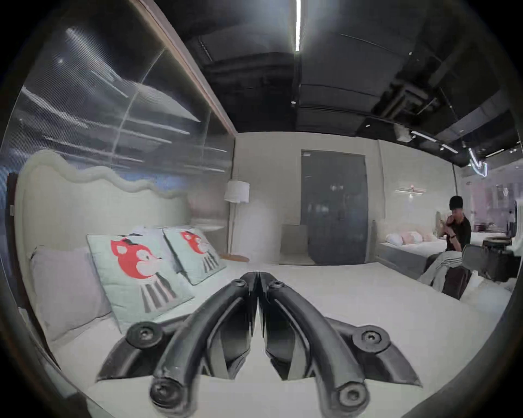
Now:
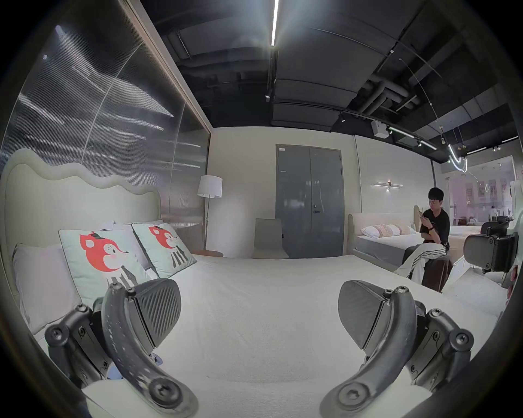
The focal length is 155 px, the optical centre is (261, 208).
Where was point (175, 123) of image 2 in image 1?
[201, 128]
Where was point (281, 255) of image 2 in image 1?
[307, 261]
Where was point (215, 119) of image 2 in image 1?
[240, 124]
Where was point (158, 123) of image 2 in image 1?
[184, 128]
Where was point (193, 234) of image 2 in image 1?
[219, 238]
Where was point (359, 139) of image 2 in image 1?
[383, 144]
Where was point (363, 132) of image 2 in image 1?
[386, 137]
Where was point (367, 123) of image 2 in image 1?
[390, 128]
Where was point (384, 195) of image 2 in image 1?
[407, 201]
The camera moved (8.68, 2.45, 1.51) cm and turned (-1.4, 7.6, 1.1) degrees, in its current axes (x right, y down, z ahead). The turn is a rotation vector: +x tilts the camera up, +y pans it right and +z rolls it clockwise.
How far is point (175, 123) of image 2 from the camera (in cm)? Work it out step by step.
Match in image 1: (201, 128)
Lens distortion: too large to triangulate
Depth by eye ~ 164.5 cm
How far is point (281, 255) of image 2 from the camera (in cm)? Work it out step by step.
Match in image 1: (307, 261)
Lens distortion: small
Corrected for the turn = (307, 261) rotated by (1.4, -7.6, -1.1) degrees = (286, 255)
Shift in x = 286 - 281 = 5 px, too small to triangulate
Depth by eye ~ 178.3 cm
